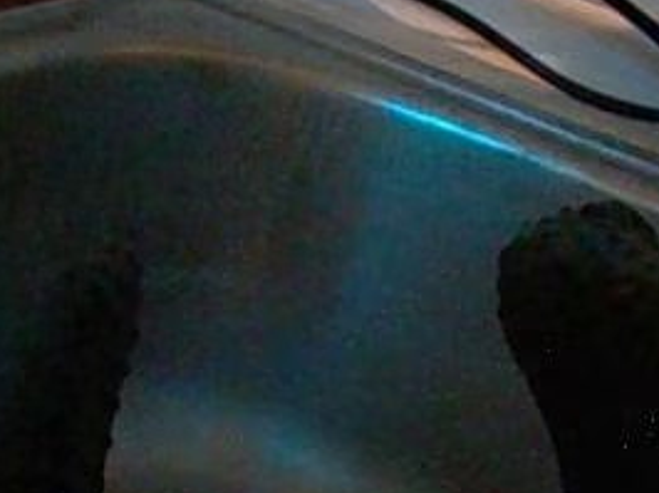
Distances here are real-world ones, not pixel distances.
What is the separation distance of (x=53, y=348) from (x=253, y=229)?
292 mm

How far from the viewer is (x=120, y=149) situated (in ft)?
1.071

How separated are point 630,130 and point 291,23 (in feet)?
0.459

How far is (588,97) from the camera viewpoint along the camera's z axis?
0.407 meters

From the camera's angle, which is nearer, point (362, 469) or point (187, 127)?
point (187, 127)

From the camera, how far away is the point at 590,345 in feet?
0.294

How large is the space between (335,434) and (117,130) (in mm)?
150

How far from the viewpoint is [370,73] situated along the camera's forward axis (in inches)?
14.36

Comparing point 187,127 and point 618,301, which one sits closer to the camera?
point 618,301

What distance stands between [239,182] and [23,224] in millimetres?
86

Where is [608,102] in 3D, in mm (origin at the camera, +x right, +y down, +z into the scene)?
(112, -59, 406)

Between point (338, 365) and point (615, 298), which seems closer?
point (615, 298)

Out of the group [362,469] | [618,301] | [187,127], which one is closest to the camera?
[618,301]

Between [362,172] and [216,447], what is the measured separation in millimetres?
121

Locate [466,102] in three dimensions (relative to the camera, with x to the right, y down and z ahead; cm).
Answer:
(5.0, -5.3, 36.6)

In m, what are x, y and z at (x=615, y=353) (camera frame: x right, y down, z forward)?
(0.024, 0.009, 0.086)

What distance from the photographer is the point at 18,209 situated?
0.973 ft

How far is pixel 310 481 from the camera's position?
1.290 ft

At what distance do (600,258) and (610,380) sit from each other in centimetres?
1.1

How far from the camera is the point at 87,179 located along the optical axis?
12.62 inches

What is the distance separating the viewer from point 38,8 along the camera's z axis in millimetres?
313

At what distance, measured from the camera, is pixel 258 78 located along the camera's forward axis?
0.349 meters

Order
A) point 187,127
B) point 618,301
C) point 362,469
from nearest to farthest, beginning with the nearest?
point 618,301, point 187,127, point 362,469
